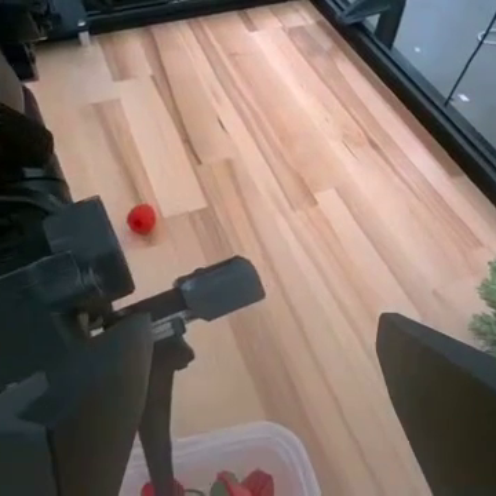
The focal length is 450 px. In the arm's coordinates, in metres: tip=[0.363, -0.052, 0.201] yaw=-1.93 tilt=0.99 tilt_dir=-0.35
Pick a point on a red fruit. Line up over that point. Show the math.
Red fruit: pixel (142, 215)
Going straight down, the gripper lands at: (253, 469)
Error right in the picture: about -0.087 m
Error up in the picture: about 0.194 m
Picture right, in the arm's axes = (cos(yaw), sin(yaw)) = (cos(-1.93), sin(-1.93)) = (-0.352, -0.936)
Picture up, in the arm's axes = (-sin(yaw), cos(yaw)) = (0.936, -0.352)
Move = error right * picture right + error up * picture up = -0.087 * (-0.352, -0.936) + 0.194 * (0.936, -0.352) = (0.212, 0.013) m
Goal = tip + move = (0.363, -0.052) + (0.212, 0.013) = (0.575, -0.039) m
Length of the move = sqrt(0.212^2 + 0.013^2) = 0.212 m
Lined up before the move (within 0.02 m)? 0.212 >= 0.02, so no
